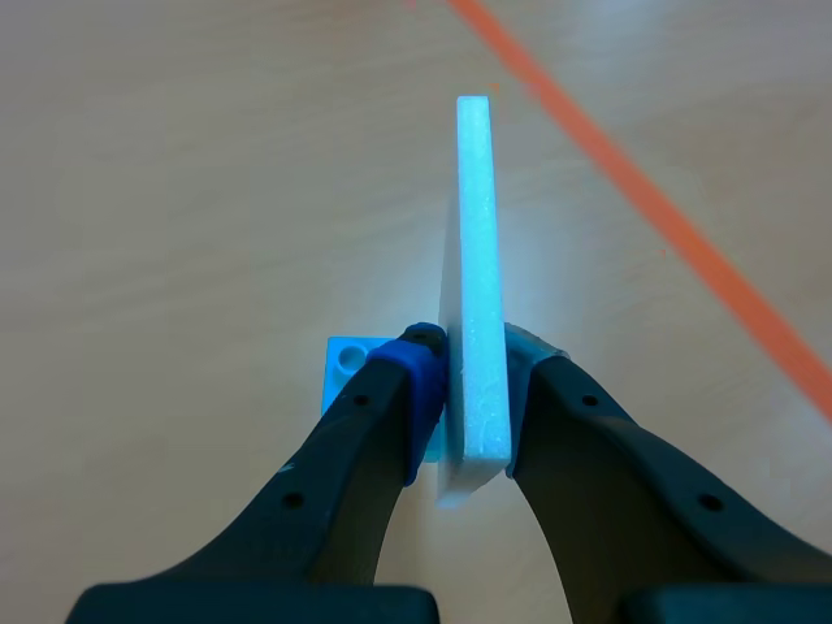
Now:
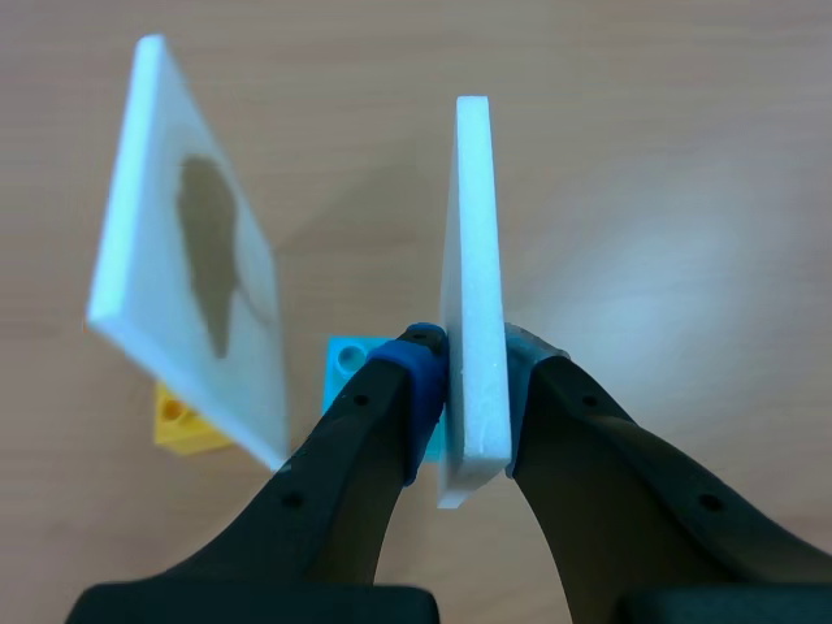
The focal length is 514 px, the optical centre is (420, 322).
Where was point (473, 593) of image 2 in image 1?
out of view
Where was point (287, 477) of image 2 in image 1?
on the gripper
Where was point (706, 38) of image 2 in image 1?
[332, 237]
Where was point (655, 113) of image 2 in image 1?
[277, 370]
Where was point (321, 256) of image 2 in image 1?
out of view
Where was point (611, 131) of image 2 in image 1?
[223, 417]
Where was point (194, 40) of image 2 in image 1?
out of view
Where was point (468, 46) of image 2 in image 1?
[27, 326]
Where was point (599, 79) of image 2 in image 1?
[206, 335]
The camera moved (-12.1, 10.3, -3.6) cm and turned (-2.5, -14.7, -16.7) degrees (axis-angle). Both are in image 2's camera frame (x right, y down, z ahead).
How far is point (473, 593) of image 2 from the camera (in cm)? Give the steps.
Same point in image 1: out of view, so can't triangulate
Depth ≈ 16.5 cm
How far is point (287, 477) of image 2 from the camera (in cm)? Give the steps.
Same point in image 1: it moves with the camera, so can't triangulate
Depth ≈ 8.6 cm
